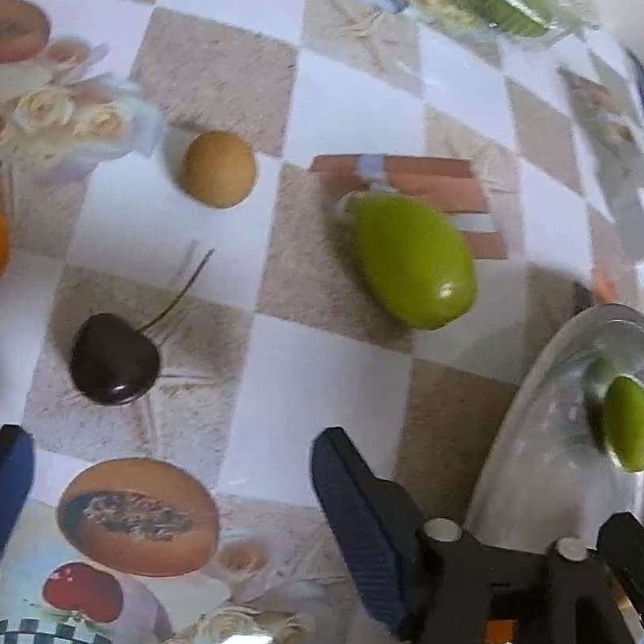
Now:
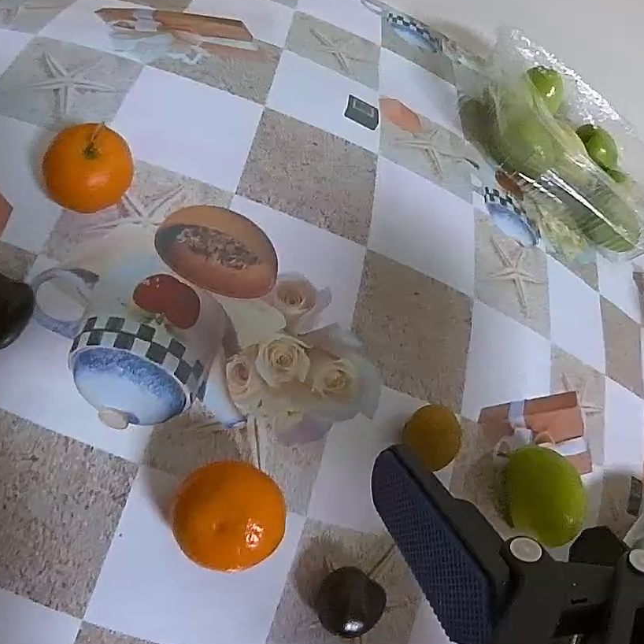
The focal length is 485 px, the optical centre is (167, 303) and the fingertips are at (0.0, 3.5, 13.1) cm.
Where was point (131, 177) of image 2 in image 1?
out of view
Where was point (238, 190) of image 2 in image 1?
out of view
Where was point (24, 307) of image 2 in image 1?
out of view
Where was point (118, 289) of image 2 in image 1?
out of view
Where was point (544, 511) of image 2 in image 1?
[398, 265]
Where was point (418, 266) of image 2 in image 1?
[220, 19]
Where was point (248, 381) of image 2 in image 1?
[4, 130]
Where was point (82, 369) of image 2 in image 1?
out of view
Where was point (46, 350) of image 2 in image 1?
out of view
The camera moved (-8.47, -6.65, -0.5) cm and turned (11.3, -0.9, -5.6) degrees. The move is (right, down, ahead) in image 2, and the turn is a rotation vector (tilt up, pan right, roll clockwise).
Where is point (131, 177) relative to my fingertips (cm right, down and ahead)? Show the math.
In image 1: out of view, so can't triangulate
Estimated depth ≈ 19.5 cm
Right of the camera = (x − centre x) × depth ÷ focal length = (131 − 167) × 19.5 ÷ 485 = -1.4 cm
Down from the camera = (y − centre y) × depth ÷ focal length = (177 − 303) × 19.5 ÷ 485 = -5.1 cm
Offset = (right, down, depth) − fingertips = (-1.4, -5.1, 19.5) − (0.0, 3.5, 13.1) = (-1.4, -8.6, 6.4) cm
Between the fingers? no
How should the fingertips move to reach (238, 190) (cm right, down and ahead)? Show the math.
In image 1: out of view, so can't triangulate
Estimated depth ≈ 21.5 cm
Right of the camera = (x − centre x) × depth ÷ focal length = (238 − 167) × 21.5 ÷ 485 = 3.1 cm
Down from the camera = (y − centre y) × depth ÷ focal length = (190 − 303) × 21.5 ÷ 485 = -5.0 cm
Offset = (right, down, depth) − fingertips = (3.1, -5.0, 21.5) − (0.0, 3.5, 13.1) = (3.1, -8.5, 8.4) cm
Between the fingers? no
